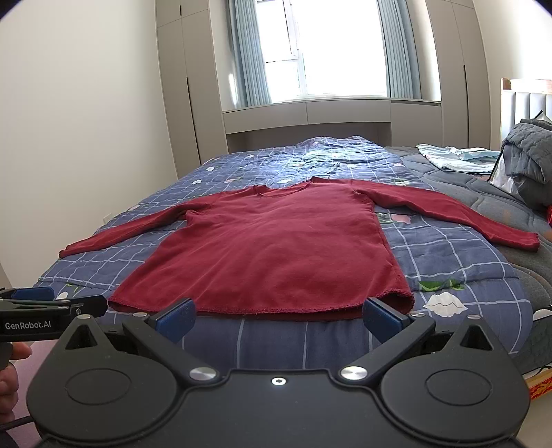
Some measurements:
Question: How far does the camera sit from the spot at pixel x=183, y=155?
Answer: That's 2.17 metres.

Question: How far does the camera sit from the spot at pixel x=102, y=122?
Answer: That's 1.31 metres.

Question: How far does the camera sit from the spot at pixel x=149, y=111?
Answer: That's 1.79 metres.

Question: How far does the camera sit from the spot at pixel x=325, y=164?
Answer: That's 0.90 metres.

